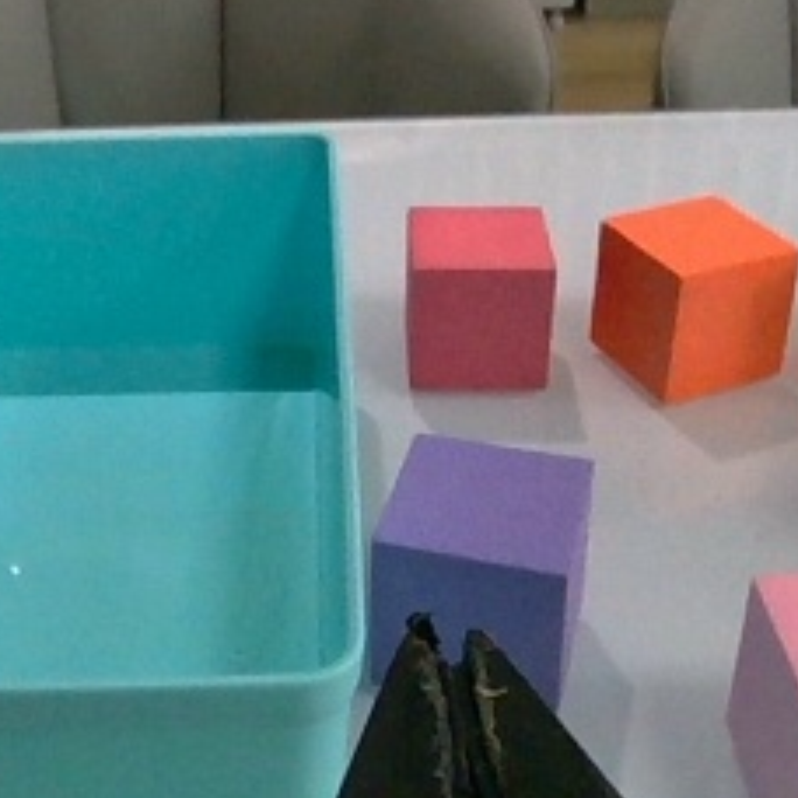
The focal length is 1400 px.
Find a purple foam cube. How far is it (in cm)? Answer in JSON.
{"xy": [481, 530], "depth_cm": 41.0}
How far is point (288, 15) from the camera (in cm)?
104.5
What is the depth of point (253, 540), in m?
0.506
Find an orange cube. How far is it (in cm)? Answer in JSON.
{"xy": [691, 278], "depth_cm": 54.7}
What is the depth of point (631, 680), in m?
0.445
